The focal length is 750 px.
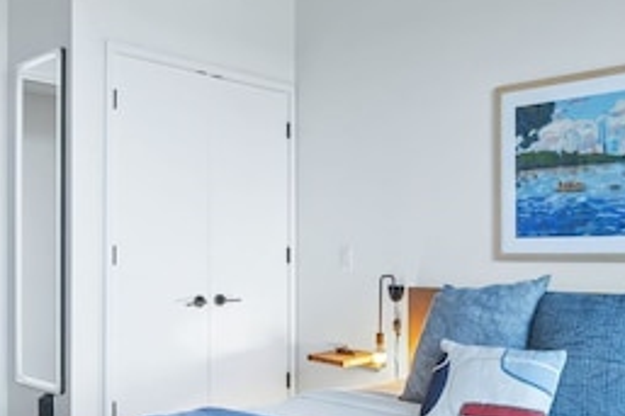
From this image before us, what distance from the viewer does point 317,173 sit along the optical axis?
4241mm

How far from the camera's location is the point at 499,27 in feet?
11.0

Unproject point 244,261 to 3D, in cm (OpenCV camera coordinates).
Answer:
(-34, 30, 412)

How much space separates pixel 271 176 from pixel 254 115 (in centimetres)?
34

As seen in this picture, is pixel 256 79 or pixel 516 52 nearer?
pixel 516 52

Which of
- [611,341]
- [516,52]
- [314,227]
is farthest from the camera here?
[314,227]

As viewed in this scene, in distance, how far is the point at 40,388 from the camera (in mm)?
3707

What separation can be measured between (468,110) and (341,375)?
159cm

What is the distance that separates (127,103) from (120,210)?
514 millimetres

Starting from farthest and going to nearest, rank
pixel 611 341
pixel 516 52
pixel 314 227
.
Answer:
pixel 314 227 → pixel 516 52 → pixel 611 341

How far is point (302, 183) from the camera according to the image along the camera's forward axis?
14.2 ft

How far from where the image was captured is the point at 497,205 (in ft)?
10.8

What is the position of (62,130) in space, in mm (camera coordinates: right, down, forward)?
(-1108, -339, 3652)

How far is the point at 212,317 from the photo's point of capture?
3982 mm

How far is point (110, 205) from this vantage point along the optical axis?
3.67m

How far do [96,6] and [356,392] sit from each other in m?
2.14

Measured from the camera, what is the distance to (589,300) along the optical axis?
7.89 feet

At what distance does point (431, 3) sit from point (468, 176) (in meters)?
0.89

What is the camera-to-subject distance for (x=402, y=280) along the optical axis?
3.70m

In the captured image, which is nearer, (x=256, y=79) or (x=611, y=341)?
(x=611, y=341)

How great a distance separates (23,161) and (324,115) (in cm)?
154

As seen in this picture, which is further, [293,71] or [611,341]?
[293,71]

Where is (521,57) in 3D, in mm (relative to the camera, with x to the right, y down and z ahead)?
(937, -662, 3260)
